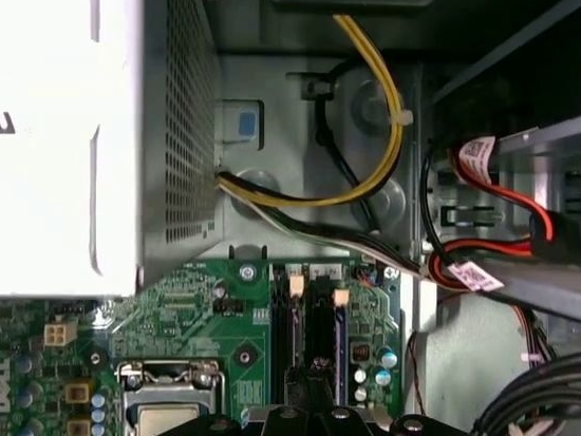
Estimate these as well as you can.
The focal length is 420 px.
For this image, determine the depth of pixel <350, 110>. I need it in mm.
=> 228 millimetres.
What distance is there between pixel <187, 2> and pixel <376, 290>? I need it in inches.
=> 6.3 inches.
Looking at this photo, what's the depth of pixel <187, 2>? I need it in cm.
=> 11.4 centimetres.
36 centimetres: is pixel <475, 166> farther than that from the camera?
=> No.
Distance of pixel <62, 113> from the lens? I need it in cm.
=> 6.9 centimetres.
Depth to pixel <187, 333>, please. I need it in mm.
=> 211 millimetres.
